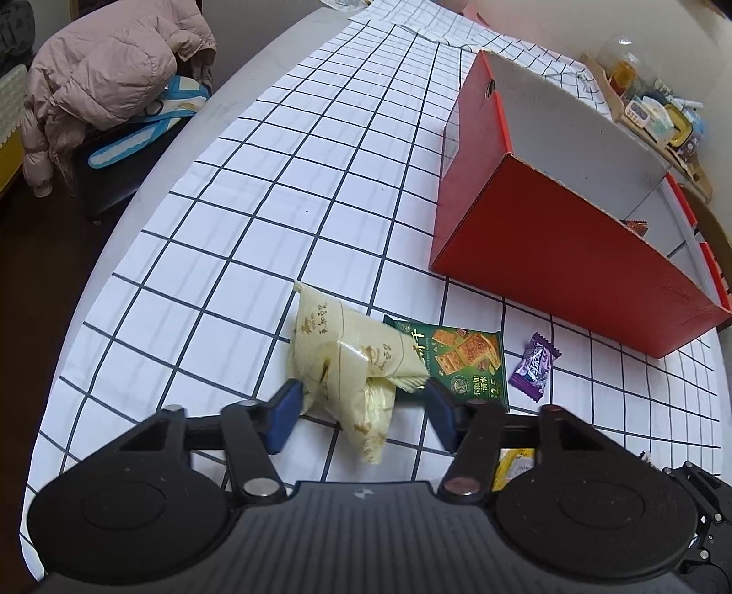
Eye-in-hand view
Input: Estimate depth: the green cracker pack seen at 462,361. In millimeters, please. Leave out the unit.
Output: 194
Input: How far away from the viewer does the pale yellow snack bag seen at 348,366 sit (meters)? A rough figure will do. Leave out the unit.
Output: 0.14
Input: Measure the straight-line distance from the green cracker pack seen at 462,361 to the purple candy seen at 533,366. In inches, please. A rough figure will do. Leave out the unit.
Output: 2
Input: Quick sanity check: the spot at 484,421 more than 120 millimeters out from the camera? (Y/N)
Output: N.
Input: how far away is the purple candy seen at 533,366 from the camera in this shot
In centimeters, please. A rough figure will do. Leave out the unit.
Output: 21
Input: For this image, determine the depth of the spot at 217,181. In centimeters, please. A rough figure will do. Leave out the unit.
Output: 23
